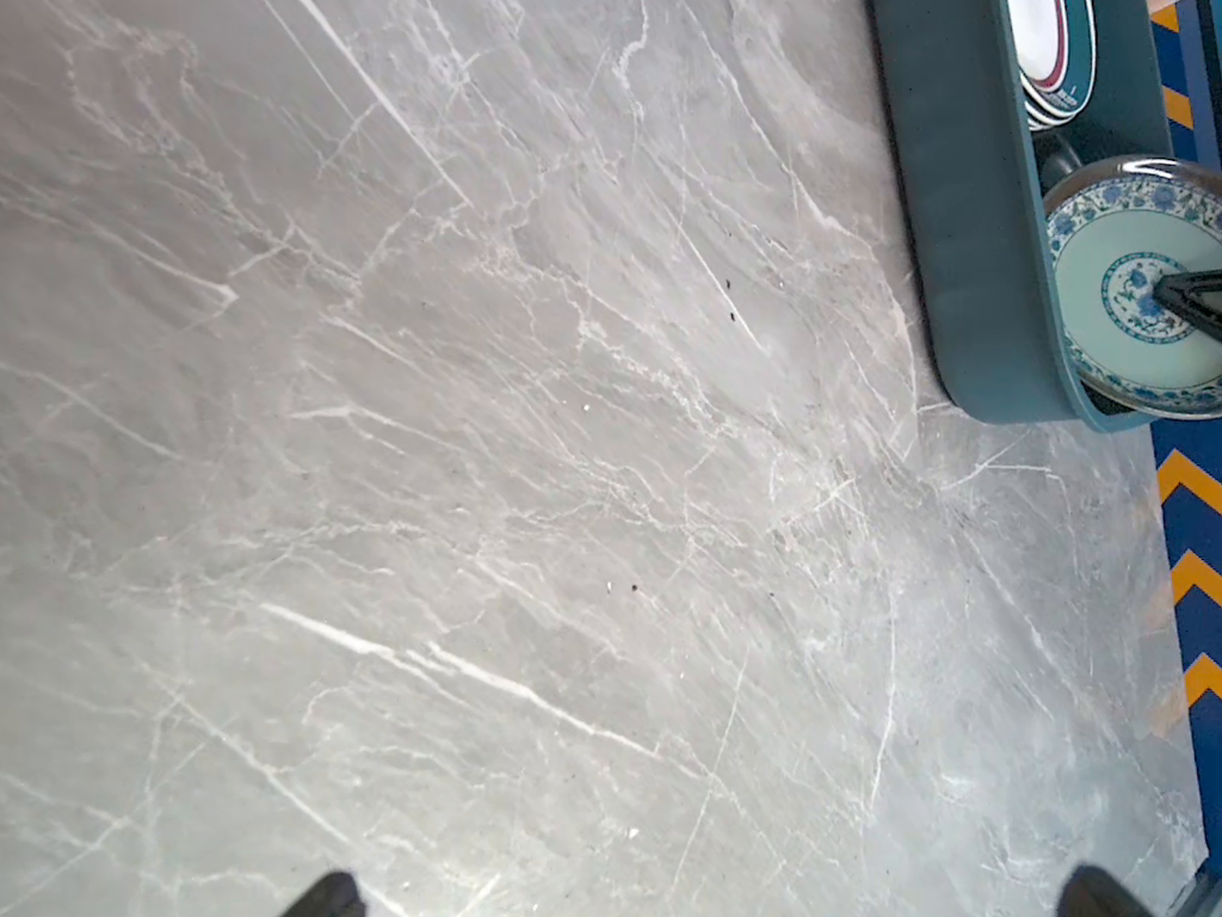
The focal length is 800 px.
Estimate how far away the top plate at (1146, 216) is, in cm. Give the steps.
True size ≈ 13.0 cm
Opposite edges: (1145, 410), (1180, 162)
Size in pixels = √((1180 − 1145)² + (410 − 162)²) = 250 px
Depth = focal length × true size ÷ size in pixels = 800 × 13.0 ÷ 250 = 41.6 cm
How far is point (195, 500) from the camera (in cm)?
17.1
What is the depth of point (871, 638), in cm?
34.3
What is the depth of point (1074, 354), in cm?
44.6
